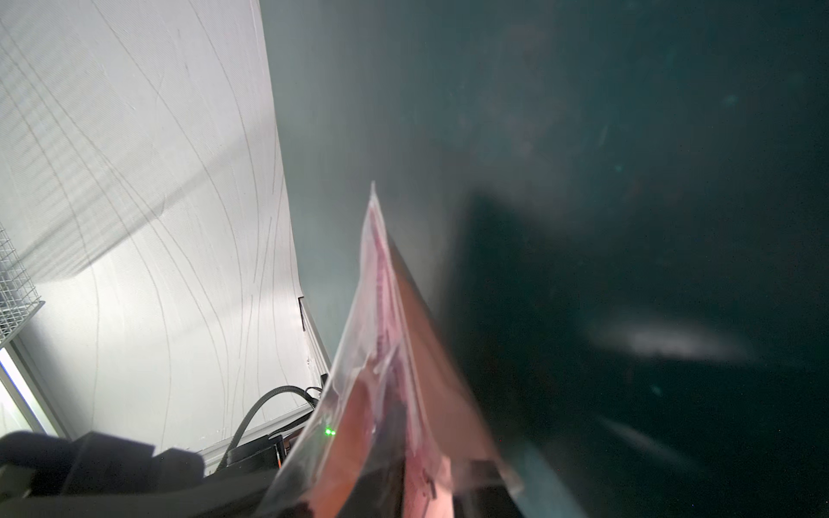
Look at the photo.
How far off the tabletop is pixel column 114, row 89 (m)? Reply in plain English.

Its height is 0.197 meters.

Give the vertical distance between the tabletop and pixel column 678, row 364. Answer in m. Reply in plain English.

It's 0.000 meters up.

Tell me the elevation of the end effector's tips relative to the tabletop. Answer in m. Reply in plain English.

The drop is 0.029 meters.

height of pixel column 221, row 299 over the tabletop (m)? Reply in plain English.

It's 0.138 meters up.

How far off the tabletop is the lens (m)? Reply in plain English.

It's 0.066 meters up.

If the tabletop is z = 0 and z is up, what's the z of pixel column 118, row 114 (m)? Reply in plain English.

Its height is 0.202 meters.

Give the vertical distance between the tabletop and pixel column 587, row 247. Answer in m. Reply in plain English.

It's 0.000 meters up.

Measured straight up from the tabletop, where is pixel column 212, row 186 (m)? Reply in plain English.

It's 0.111 meters up.

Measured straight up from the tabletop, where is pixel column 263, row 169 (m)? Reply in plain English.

It's 0.027 meters up.

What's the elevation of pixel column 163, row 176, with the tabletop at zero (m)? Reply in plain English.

Its height is 0.172 meters.

